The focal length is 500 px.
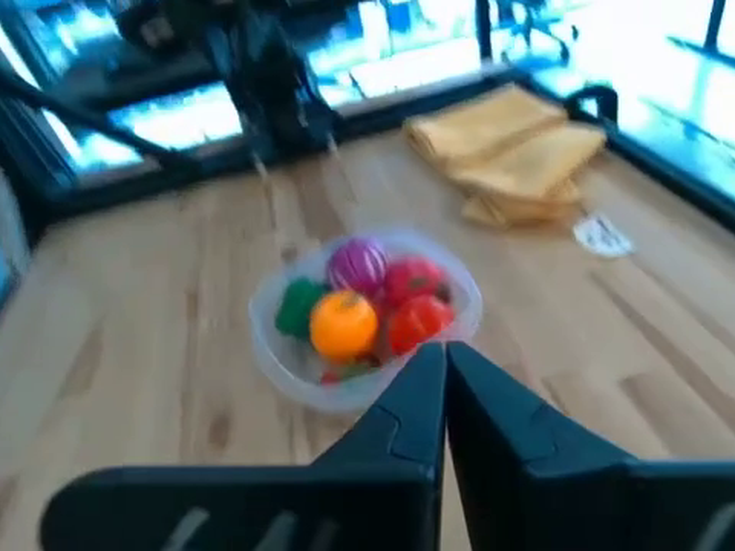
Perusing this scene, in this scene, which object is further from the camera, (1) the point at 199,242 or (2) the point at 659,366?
(1) the point at 199,242

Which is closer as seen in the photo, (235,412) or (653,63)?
(235,412)

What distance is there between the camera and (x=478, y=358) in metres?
0.093

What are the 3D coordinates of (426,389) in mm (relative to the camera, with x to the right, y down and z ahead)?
(10, 18, 79)

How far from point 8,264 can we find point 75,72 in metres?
0.644

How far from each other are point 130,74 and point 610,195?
0.937 metres

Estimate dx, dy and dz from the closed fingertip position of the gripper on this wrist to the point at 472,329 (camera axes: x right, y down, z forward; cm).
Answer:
(6.3, 2.3, 26.5)

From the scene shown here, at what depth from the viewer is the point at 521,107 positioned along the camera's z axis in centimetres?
66.6

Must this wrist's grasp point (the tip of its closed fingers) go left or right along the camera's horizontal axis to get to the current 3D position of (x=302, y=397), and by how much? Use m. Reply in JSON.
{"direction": "left", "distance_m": 0.061}

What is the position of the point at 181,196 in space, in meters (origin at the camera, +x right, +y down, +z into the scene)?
(-0.259, -0.110, 0.709)

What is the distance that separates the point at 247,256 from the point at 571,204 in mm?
356

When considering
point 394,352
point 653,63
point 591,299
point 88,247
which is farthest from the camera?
point 653,63

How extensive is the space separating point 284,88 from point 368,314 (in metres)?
0.438

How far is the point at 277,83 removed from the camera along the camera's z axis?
686mm

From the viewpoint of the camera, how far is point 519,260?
469 mm

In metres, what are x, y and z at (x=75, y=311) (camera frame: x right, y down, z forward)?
(-0.311, 0.039, 0.547)

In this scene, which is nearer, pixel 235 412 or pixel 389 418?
pixel 389 418

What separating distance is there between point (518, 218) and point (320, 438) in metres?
0.293

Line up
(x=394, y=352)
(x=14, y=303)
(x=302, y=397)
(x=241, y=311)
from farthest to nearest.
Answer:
(x=14, y=303), (x=241, y=311), (x=394, y=352), (x=302, y=397)

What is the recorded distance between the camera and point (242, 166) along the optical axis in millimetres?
731

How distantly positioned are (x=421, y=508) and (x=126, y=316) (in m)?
0.549

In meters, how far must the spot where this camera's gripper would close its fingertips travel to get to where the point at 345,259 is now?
0.319

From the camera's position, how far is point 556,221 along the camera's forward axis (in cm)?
50.3

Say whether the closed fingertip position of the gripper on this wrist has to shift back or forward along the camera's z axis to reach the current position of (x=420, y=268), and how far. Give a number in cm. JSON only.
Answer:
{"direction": "forward", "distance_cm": 29.7}

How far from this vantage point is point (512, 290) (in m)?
0.442

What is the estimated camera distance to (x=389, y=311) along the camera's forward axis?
0.394 m

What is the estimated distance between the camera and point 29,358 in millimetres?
498
